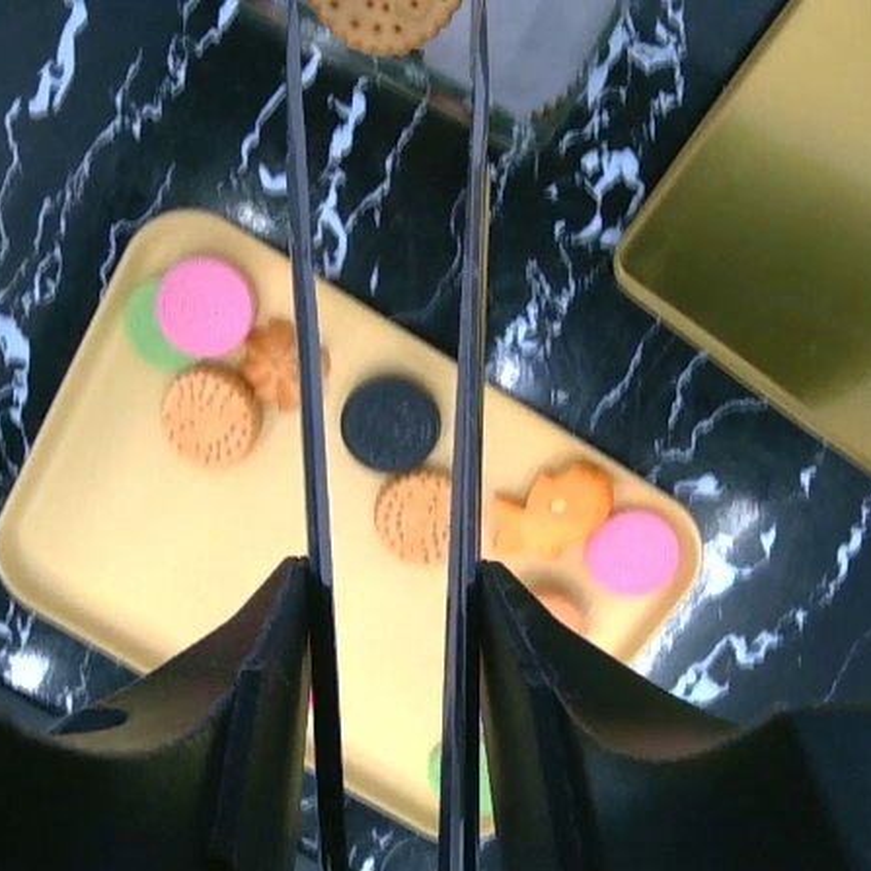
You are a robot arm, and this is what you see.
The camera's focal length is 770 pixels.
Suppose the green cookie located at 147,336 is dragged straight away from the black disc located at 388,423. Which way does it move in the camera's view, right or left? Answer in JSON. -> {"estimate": "left"}
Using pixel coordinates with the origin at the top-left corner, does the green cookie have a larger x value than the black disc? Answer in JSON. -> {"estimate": "no"}
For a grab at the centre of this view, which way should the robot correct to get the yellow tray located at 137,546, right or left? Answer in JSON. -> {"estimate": "left"}
